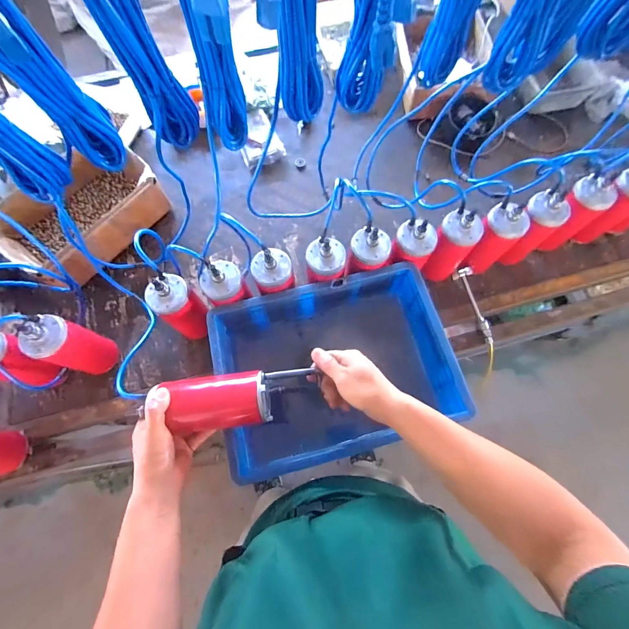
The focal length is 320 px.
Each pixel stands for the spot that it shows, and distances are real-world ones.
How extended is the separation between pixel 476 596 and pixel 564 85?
49.74 inches

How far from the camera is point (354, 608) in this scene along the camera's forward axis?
9.92 inches

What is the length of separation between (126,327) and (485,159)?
3.244ft

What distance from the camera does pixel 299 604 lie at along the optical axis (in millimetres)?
269

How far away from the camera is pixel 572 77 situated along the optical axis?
91.0 cm

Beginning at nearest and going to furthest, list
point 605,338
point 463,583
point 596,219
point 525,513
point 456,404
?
1. point 463,583
2. point 525,513
3. point 456,404
4. point 596,219
5. point 605,338

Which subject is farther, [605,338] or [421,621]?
[605,338]

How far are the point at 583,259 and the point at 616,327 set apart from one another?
748 millimetres

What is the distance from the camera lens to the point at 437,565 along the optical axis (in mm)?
287

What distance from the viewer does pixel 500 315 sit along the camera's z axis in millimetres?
1439

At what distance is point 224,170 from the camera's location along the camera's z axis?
0.863m

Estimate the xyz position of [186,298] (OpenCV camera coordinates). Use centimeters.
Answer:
(-22.4, -2.8, 56.3)

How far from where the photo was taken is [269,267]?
566mm

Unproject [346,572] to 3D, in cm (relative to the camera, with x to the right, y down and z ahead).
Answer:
(2.9, 23.8, 29.7)

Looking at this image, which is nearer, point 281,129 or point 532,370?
point 281,129

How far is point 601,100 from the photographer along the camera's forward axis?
2.840 ft

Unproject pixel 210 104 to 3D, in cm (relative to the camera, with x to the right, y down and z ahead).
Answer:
(-13.5, -27.3, 41.7)

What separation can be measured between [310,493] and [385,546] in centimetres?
17.2

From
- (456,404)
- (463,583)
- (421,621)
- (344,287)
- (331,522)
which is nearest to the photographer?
(421,621)

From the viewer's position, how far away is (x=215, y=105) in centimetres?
41.6

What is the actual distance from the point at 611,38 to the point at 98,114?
29.88 inches

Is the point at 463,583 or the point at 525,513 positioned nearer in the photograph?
the point at 463,583

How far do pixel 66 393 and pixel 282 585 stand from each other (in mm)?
611
